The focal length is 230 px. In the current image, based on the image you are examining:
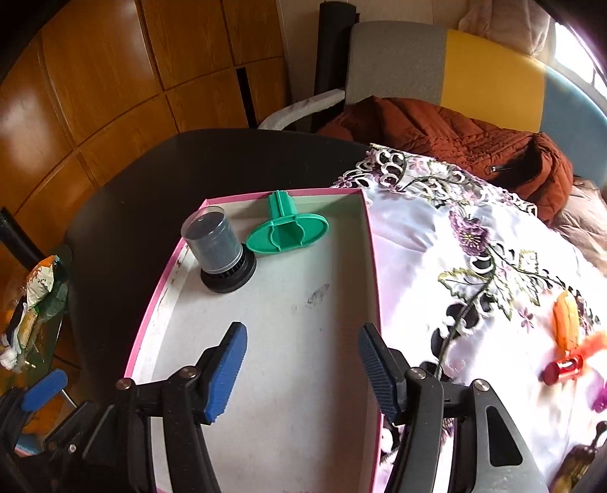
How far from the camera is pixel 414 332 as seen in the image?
166mm

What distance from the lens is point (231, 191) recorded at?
318mm

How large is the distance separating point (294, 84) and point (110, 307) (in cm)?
141.7

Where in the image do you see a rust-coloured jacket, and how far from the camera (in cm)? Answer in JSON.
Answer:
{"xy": [455, 133], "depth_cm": 45.4}

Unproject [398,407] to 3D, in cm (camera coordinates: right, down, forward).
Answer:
(3.2, 4.7, 6.2)

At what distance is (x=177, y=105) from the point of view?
0.665 metres

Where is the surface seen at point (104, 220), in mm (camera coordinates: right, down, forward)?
(-422, -97, 360)

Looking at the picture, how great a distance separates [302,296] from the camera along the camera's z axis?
0.195 meters

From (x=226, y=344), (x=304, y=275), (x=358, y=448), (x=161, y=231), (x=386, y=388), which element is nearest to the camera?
(x=386, y=388)

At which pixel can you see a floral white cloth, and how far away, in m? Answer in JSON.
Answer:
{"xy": [474, 235], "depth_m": 0.219}

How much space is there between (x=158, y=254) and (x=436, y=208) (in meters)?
0.355

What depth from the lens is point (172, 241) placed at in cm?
27.2

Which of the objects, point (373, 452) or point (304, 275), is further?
point (304, 275)

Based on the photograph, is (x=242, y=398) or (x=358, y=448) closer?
(x=358, y=448)

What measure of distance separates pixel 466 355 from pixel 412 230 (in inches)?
5.38

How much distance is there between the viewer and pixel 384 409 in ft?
0.229

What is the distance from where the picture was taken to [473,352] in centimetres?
14.3

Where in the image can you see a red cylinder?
(563, 370)

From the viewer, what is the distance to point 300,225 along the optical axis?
0.210 meters

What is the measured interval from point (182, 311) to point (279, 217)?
0.421 feet
